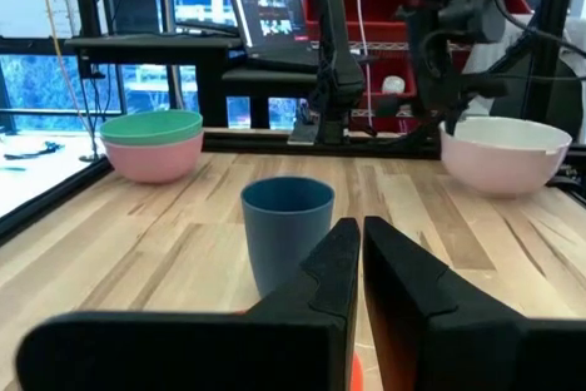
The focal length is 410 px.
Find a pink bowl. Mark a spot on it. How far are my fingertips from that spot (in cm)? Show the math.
Where the fingertips would meet: at (356, 241), depth ≈ 11.0 cm
Pink bowl: at (158, 164), depth ≈ 59.2 cm
Forward = object depth - fingertip depth = 59.2 - 11.0 = 48.2 cm
Right of the fingertips ≈ -24.5 cm
Down from the fingertips ≈ -2.7 cm
Distance = sqrt(forward^2 + right^2 + down^2) = sqrt(48.2^2 + (-24.5)^2 + (-2.7)^2) = 54.1 cm
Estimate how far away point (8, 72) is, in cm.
314.5
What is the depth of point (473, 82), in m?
0.551
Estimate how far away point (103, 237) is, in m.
0.466
